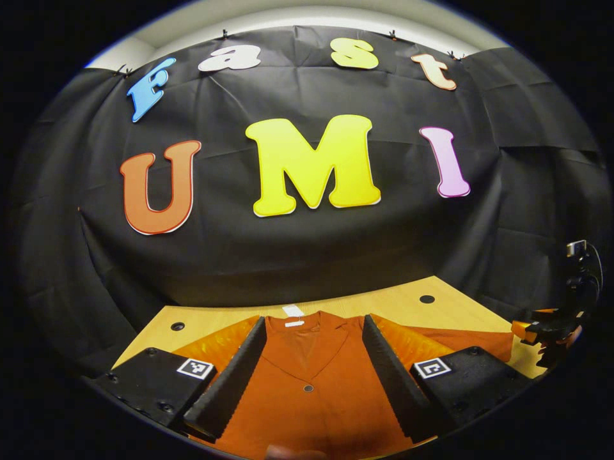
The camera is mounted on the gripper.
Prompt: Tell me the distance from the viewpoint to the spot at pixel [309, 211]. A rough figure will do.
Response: Approximately 57 cm.

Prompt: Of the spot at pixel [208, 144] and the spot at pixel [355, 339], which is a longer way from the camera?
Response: The spot at pixel [208, 144] is the more distant one.

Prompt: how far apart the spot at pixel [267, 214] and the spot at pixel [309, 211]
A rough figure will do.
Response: About 12 cm apart.

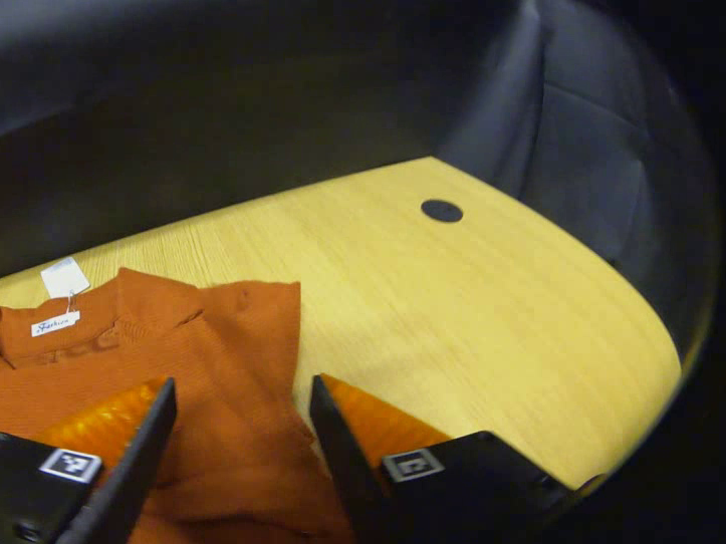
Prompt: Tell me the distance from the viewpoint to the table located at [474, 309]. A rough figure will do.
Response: Approximately 28 cm.

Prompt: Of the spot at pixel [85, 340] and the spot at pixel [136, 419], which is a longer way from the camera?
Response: The spot at pixel [85, 340] is the more distant one.

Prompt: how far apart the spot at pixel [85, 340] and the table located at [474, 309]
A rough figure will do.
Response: About 33 cm apart.

